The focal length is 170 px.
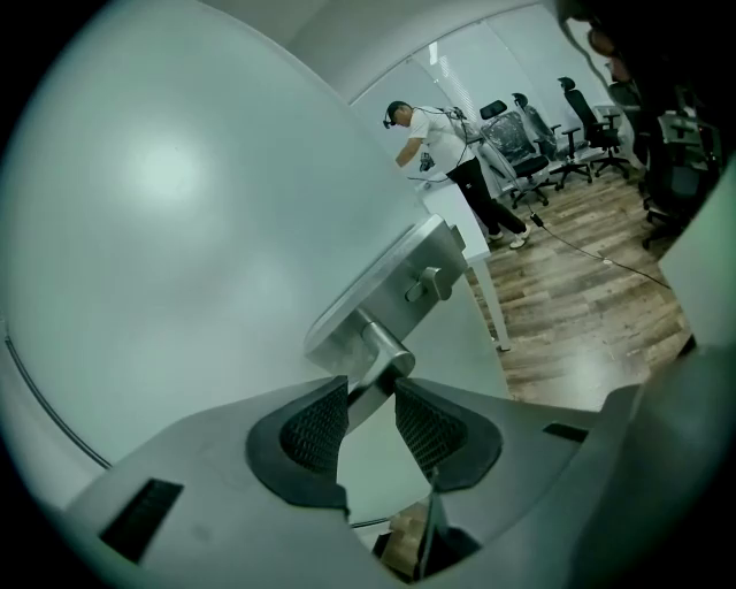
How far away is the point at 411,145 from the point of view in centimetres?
106.4

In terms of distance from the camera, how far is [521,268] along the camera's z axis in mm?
1169

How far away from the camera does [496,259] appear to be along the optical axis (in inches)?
55.77

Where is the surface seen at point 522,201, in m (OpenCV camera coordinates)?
(1.893, -1.141, 1.616)

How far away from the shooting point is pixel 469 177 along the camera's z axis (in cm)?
118.5

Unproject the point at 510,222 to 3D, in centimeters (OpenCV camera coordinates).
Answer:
(123.6, -62.8, 124.7)

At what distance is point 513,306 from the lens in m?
1.05

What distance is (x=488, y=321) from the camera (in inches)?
45.50

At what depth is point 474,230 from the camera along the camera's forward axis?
66.1cm

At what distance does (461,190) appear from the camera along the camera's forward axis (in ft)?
4.34

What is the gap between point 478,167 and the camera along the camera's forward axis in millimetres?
1149

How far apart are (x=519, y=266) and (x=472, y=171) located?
882 millimetres

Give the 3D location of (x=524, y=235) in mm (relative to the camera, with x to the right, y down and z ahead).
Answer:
(1394, -524, 1232)

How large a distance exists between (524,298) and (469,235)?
0.83 metres
